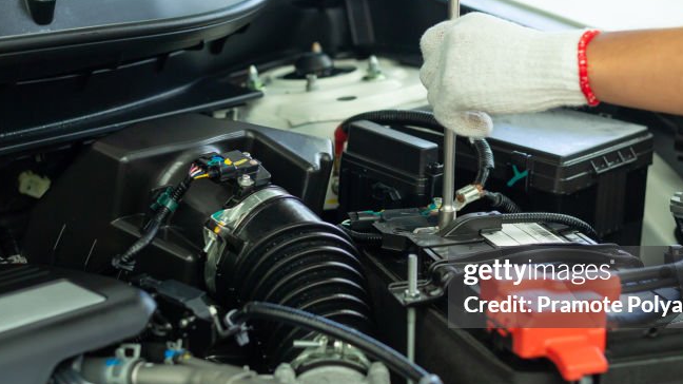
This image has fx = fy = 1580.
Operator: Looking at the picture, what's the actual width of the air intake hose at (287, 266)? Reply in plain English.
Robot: 0.096 m wide.
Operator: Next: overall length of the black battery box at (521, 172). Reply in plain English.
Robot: That's around 0.241 m.
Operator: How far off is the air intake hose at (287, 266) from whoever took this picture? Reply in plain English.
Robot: Roughly 1.084 m from the viewpoint.
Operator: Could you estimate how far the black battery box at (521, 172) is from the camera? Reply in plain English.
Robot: The depth is 1.234 m.
